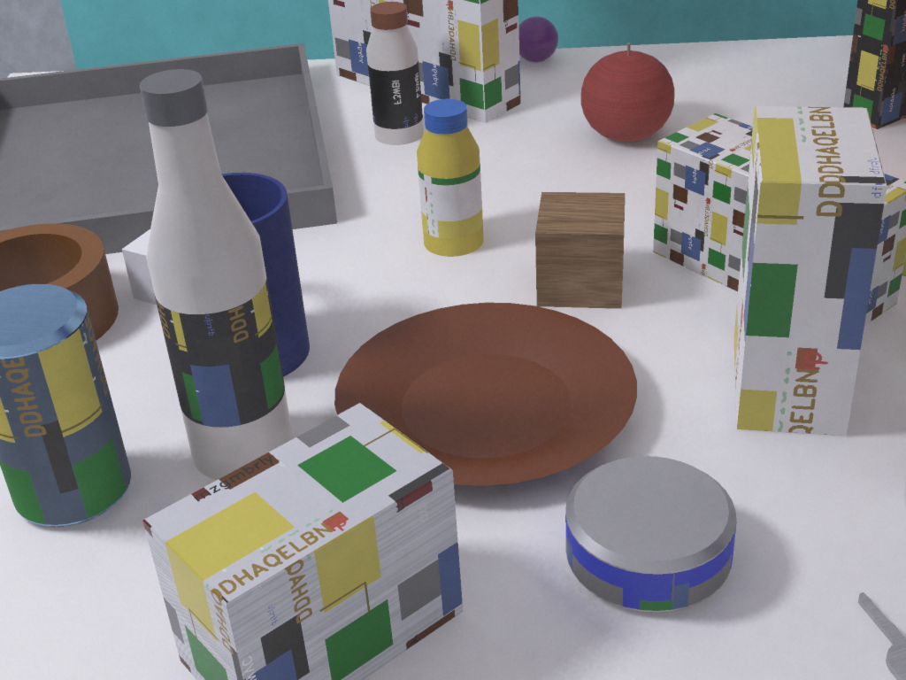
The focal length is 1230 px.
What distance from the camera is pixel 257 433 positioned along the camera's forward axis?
692 millimetres

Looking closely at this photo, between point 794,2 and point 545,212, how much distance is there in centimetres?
72.7

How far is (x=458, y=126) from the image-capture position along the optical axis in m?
0.850

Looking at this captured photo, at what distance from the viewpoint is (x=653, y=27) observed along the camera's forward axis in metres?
1.424

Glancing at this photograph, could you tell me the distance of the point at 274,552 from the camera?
523 mm

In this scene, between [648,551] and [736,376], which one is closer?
[648,551]

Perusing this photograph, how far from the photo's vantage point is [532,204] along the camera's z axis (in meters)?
0.955

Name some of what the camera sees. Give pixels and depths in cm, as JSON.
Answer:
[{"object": "bottle", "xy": [394, 76], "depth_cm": 102.0}, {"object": "block", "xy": [579, 250], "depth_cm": 80.8}]

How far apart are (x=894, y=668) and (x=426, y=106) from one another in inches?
18.99

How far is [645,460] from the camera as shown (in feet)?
2.124

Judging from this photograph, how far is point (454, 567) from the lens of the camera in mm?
593

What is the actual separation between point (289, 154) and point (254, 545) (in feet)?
1.892

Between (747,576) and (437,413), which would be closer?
(747,576)

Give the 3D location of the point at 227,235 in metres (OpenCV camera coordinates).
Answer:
(-0.115, -0.053, 0.629)

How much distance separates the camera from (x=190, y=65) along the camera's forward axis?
3.827 feet

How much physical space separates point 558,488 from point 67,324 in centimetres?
27.7

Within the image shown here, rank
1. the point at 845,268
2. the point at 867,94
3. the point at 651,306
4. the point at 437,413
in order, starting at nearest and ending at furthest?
the point at 845,268, the point at 437,413, the point at 651,306, the point at 867,94

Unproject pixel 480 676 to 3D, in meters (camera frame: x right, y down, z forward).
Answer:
(0.013, 0.158, 0.580)
